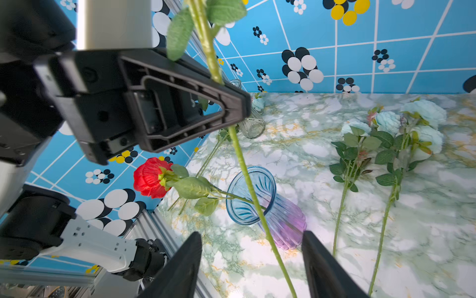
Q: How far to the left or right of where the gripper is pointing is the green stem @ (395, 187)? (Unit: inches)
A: right 12.4 in
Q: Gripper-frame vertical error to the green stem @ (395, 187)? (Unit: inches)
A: down 5.8 in
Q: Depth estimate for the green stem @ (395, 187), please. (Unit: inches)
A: ~14.0 in
